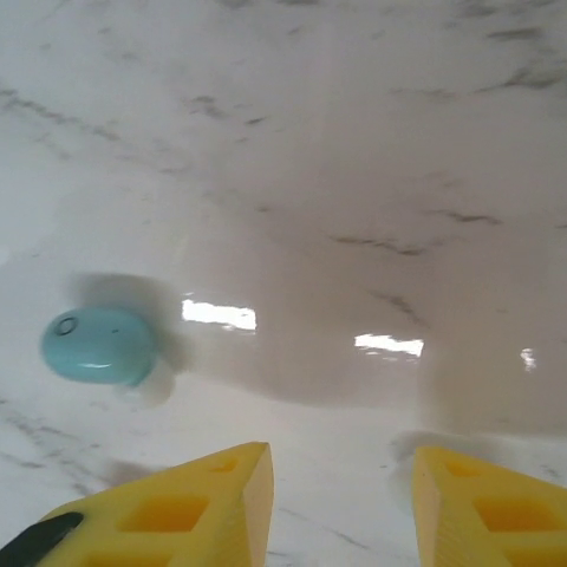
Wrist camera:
How far is the small teal earbud from me, looking through this camera?
A. 3.5 inches B. 1.8 inches C. 0.9 inches
A. 3.5 inches
gripper axis vs the small teal earbud: inside 1.3 inches?
A. Yes B. No
B. No
